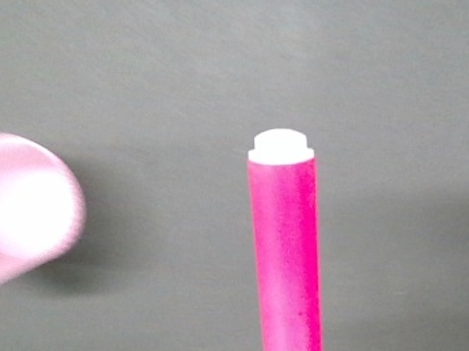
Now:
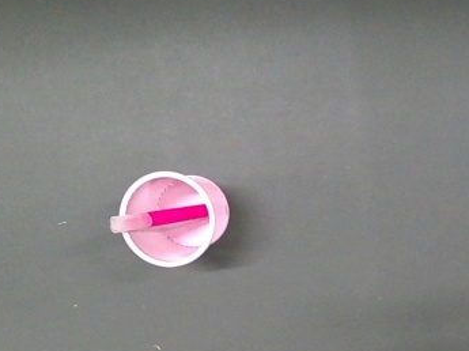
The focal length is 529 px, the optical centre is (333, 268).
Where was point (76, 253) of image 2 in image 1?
out of view
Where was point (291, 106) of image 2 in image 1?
[179, 15]
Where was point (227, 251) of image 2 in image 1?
[80, 266]
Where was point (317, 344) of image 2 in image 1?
out of view
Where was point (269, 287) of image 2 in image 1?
[152, 330]
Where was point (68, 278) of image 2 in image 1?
out of view
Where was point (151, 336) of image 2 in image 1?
out of view
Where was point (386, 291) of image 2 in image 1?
[345, 349]
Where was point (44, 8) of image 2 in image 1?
out of view
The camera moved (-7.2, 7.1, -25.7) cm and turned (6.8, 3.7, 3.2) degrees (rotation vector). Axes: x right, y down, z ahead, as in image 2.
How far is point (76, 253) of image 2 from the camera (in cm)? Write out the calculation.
In image 1: out of view, so can't triangulate
Depth by eye ≈ 59.6 cm
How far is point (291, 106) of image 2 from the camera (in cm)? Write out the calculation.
In image 1: (179, 15)
Lens distortion: small
Corrected for the turn = (179, 15) rotated by (-6.8, -3.7, -3.2) degrees = (137, 93)
Parallax in x = 137 - 291 = -154 px
Pixels from centre = 137 - 333 = -196 px
Depth = (focal length * move right - pixels from centre * move ahead) / parallax = (529 * (-7.2) - (-196) * (-25.7)) / (-154) = (-3808.8 - 5037.2) / (-154) = -8846 / (-154) = 57.4 cm
